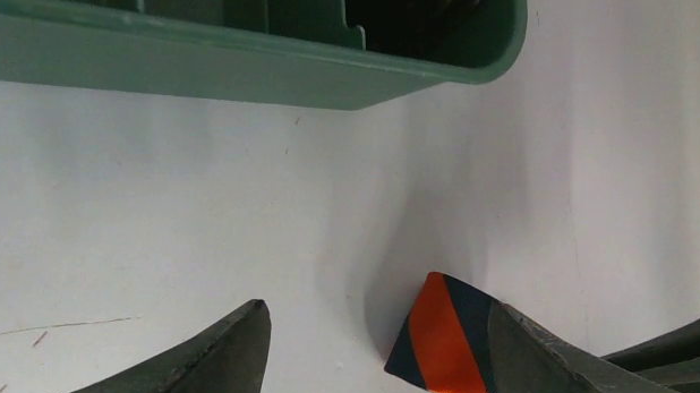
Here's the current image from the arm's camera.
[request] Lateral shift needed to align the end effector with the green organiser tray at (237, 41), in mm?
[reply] 33 mm left.
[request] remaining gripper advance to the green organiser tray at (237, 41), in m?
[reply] Approximately 0.035 m.
